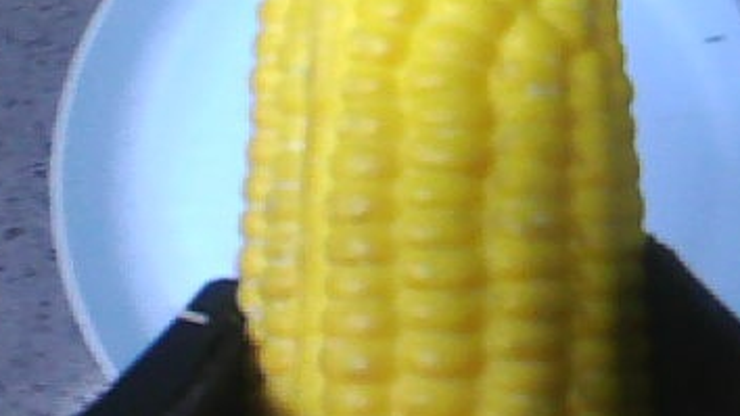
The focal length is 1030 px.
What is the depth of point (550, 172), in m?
0.093
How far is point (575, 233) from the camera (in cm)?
9.4
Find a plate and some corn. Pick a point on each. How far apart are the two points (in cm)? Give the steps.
Plate: pixel (155, 103), depth ≈ 28.9 cm
Corn: pixel (440, 291), depth ≈ 8.8 cm
Difference in the image plane ≈ 7.8 cm
Depth difference = 28.9 - 8.8 = 20.1 cm
Straight-line distance = √(difference in the image plane² + depth difference²) = √(7.8² + 20.1²) = 21.6 cm
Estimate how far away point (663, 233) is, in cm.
25.6
